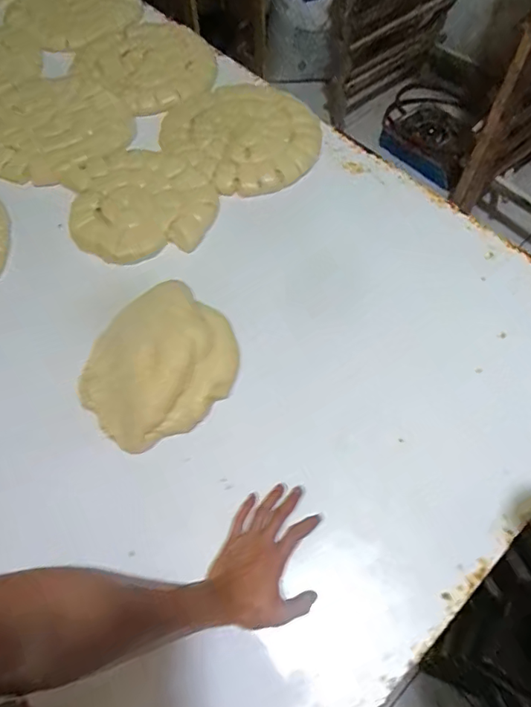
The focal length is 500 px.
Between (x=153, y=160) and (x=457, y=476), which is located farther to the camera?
(x=153, y=160)

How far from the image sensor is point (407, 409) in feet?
2.494

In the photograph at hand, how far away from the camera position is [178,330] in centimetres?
77.5

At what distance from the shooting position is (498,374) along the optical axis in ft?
2.547

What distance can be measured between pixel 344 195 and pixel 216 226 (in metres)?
0.253

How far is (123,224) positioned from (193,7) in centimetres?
163.9

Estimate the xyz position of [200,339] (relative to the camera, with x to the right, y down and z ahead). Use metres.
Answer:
(-0.098, -0.022, 0.757)

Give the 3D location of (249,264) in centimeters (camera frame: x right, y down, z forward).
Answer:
(-2.9, -16.2, 90.3)

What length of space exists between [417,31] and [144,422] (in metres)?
2.109

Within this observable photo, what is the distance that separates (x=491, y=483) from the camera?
27.36 inches

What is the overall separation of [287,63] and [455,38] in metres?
0.788

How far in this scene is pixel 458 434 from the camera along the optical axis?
28.91 inches

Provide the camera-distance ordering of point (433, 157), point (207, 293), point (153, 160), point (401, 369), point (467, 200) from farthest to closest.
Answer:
point (433, 157) → point (467, 200) → point (153, 160) → point (207, 293) → point (401, 369)

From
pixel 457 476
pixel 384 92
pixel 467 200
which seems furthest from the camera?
pixel 384 92

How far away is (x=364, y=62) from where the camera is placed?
203.6 centimetres

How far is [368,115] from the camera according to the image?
2499 mm

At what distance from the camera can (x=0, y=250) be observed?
34.56 inches

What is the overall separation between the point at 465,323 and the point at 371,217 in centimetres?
27.1

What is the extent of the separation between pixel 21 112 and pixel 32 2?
0.349 m

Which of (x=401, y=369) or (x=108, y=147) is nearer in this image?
(x=401, y=369)

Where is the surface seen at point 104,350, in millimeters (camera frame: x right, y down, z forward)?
(-251, -5, 780)

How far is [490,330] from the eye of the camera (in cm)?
81.6
